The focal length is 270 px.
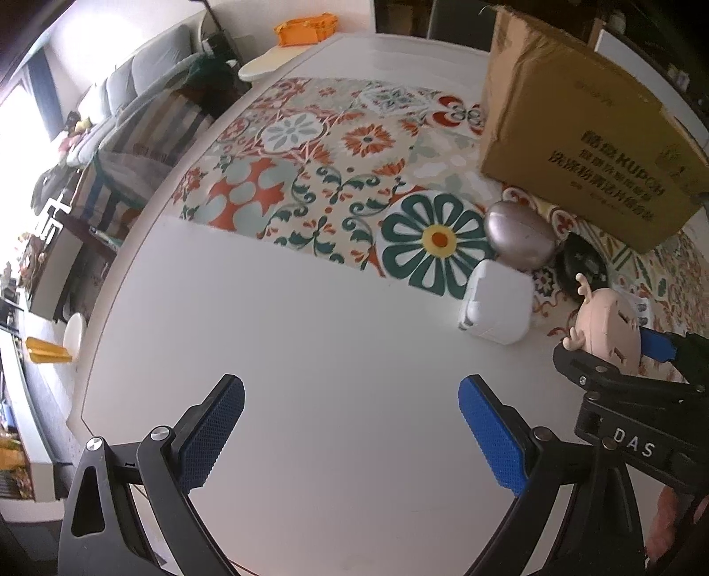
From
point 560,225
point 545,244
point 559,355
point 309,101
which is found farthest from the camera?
point 309,101

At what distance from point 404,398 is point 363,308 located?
65 millimetres

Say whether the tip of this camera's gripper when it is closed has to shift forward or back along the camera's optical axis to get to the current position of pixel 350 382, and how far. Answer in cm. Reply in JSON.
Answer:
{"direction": "forward", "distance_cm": 3.7}

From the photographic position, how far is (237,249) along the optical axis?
0.21m

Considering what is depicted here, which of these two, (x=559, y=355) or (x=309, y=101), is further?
(x=309, y=101)

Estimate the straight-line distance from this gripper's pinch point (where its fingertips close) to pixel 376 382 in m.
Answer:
0.04

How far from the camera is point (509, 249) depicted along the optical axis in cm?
16.4

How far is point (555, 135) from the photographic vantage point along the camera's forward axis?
0.427 feet

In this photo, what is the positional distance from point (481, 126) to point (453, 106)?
4.8 centimetres

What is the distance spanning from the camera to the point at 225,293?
0.644 ft

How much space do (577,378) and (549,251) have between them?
0.327ft

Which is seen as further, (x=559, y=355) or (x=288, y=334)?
(x=288, y=334)

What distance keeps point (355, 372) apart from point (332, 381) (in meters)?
0.02

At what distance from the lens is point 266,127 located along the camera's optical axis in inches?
10.42

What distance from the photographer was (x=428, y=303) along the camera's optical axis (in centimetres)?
17.9

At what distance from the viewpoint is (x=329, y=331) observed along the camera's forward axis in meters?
0.18

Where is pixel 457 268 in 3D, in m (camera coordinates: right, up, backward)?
(0.076, 0.024, -0.185)

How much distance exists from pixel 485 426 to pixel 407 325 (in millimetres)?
100

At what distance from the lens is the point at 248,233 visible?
0.696ft

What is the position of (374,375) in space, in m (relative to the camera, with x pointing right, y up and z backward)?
(0.014, -0.047, -0.168)

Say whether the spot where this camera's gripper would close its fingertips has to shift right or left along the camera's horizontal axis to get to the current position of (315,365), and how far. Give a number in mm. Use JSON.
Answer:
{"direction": "left", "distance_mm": 24}

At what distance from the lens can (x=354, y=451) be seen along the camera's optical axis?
0.15m

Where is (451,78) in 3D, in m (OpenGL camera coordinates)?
(0.149, 0.333, -0.283)

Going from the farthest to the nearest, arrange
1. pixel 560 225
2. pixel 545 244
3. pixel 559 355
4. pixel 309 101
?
1. pixel 309 101
2. pixel 560 225
3. pixel 545 244
4. pixel 559 355

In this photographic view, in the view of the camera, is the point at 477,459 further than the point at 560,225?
No

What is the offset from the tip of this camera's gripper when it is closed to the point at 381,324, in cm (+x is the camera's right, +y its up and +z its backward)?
(2.0, 2.0, -4.7)

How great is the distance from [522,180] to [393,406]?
215 mm
